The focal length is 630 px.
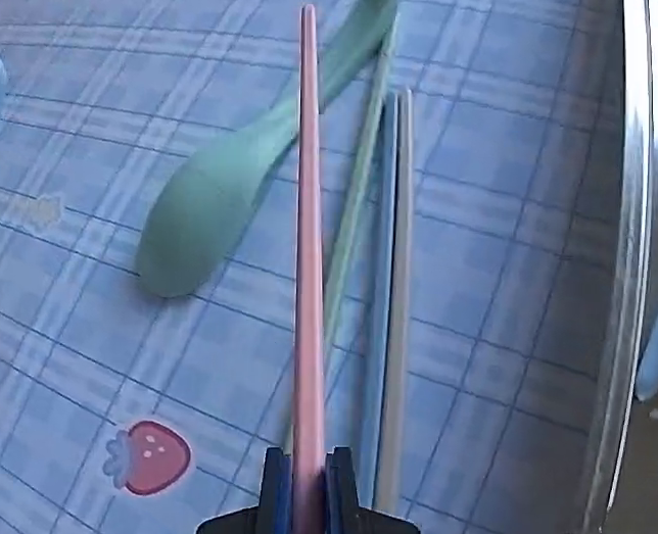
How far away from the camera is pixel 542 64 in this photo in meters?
0.220

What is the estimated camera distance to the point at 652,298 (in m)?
0.170

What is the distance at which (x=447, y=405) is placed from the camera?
17.3cm

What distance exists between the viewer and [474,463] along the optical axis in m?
0.164

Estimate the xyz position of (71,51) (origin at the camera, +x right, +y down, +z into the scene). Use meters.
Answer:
(-0.131, -0.113, 0.291)

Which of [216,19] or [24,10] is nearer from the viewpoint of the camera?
[216,19]

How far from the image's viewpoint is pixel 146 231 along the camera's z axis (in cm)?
21.1

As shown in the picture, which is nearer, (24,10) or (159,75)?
(159,75)

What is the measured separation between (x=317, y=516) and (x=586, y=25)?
213 millimetres

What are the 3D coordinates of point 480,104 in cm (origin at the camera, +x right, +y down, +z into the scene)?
(5.5, -5.9, 21.8)

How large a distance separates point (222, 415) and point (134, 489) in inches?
1.48

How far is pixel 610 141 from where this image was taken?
199mm

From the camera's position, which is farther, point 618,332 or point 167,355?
point 167,355

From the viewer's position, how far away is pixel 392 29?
0.783 feet

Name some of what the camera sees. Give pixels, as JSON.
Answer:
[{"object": "pink chopstick", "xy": [308, 238]}]

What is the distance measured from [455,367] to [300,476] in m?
0.075

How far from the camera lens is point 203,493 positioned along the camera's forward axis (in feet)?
0.579

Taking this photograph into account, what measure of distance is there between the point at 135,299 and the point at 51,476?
0.225 feet
